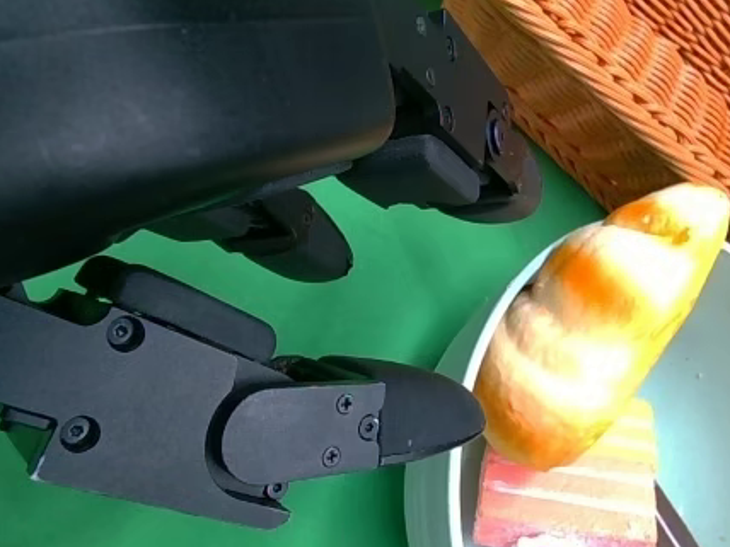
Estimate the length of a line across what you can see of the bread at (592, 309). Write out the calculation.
Real size: about 4.4 cm
Edge pixels: (538, 273), (659, 355)
Apparent size = sqrt((659 - 538)^2 + (355 - 273)^2) = 146 px
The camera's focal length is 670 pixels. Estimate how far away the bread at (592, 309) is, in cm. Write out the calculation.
Depth = focal length * real size / apparent size = 670 * 4.4 / 146 = 20.2 cm
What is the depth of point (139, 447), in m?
0.101
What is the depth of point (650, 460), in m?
0.263
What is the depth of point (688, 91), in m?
0.414
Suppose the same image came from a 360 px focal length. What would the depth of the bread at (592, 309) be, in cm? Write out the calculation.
Depth = focal length * real size / apparent size = 360 * 4.4 / 146 = 10.8 cm
